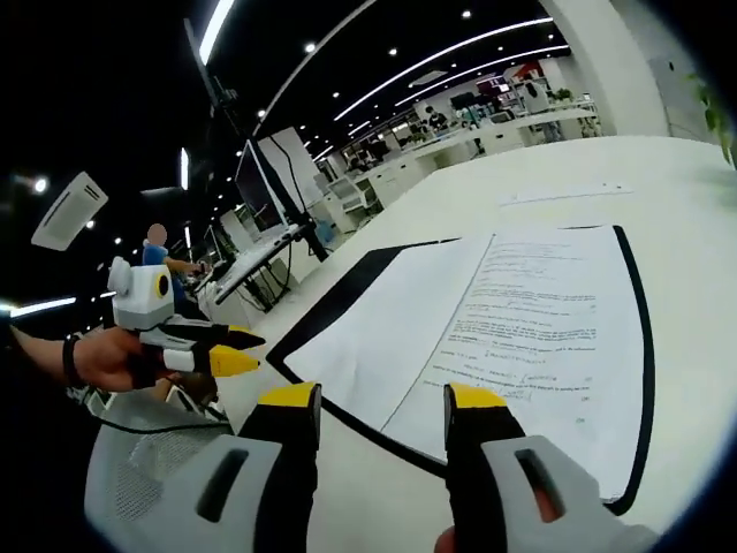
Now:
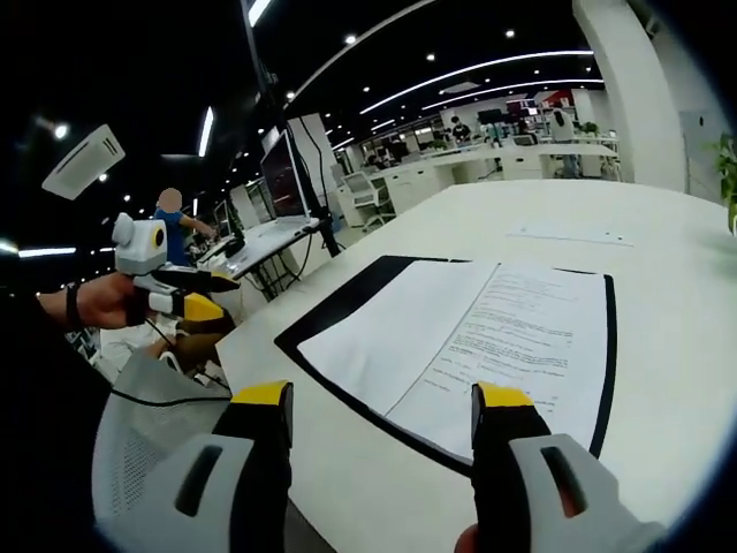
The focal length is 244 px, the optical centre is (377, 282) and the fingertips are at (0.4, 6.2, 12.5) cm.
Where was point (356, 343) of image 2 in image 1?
[345, 349]
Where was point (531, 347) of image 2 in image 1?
[548, 321]
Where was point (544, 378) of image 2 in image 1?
[570, 356]
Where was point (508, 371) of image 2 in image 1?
[525, 355]
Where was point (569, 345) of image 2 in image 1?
[593, 310]
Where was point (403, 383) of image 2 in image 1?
[400, 387]
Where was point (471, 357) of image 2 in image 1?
[477, 345]
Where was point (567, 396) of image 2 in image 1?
[603, 375]
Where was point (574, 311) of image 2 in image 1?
[588, 270]
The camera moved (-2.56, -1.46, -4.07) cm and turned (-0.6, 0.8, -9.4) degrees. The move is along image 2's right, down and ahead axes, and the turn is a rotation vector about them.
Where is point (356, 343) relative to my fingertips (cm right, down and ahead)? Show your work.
Match in image 1: (345, 349)
Lens distortion: small
Without the rotation = (345, 349) rotated by (0.6, -0.8, 9.4) degrees = (331, 340)
Parallax in x = 331 - 356 = -25 px
Pixels from centre = 331 - 377 = -46 px
Depth = (focal length * move right - pixels from centre * move ahead) / parallax = (244 * (-2.56) - (-46) * (-4.07)) / (-25) = (-624.64 - 187.22) / (-25) = -811.86 / (-25) = 32.5 cm
Right of the camera: about -2.9 cm
Down from the camera: about 8.4 cm
From the fingertips = (right, down, depth) - fingertips = (-2.9, 8.4, 32.5) - (0.4, 6.2, 12.5) = (-3.3, 2.2, 20.0) cm
Between the fingers? no
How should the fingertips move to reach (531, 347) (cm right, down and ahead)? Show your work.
Match in image 1: (548, 321)
Lens distortion: too large to triangulate
Estimated depth: about 21.3 cm
Right of the camera: about 16.1 cm
Down from the camera: about 6.8 cm
From the fingertips = (right, down, depth) - fingertips = (16.1, 6.8, 21.3) - (0.4, 6.2, 12.5) = (15.7, 0.6, 8.8) cm
Between the fingers? no
